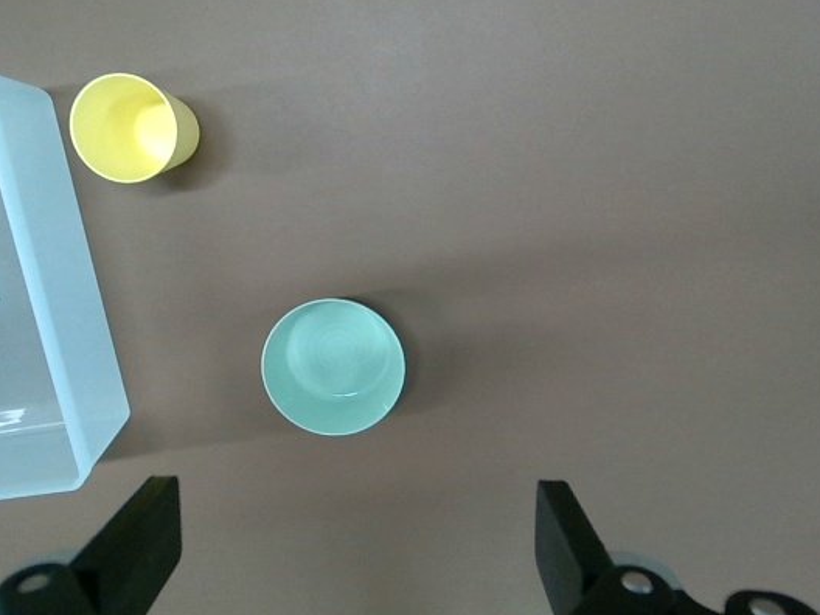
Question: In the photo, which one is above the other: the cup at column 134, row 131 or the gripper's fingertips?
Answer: The cup at column 134, row 131.

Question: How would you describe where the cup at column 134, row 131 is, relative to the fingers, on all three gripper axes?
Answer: 8.3 inches to the left, 5.5 inches up, 13.7 inches forward.

